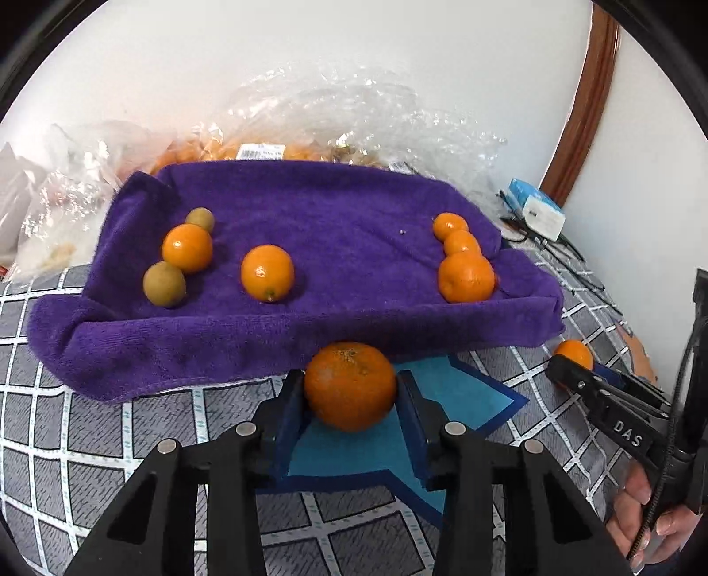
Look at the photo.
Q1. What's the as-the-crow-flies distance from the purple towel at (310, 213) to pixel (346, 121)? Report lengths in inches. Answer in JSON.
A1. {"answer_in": 7.5}

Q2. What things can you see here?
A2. I can see orange fruits, two small brownish-green round fruits, a purple towel, clear plastic bags, a patterned cloth, black grippers, some cables and part of a hand.

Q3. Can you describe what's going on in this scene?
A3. A black gripper is holding an orange fruit in front of a shallow tray-like shape covered in soft cloth, with more round fruits resting inside. Clear plastic bags are bunched up behind it, and everything sits on a patterned tablecloth. On the right, a hand is holding another black gripper device near a small orange fruit.

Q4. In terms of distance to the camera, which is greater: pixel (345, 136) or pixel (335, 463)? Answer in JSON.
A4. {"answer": "pixel (345, 136)"}

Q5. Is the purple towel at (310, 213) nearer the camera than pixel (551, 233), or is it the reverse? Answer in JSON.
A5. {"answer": "purple towel at (310, 213)"}

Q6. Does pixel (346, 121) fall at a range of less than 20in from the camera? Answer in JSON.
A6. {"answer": true}

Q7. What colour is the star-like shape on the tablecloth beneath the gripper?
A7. It's light blue or teal with a dark blue border.

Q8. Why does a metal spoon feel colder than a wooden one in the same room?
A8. Metal conducts heat away from your hand faster than wood does, so it feels colder even at the same temperature.

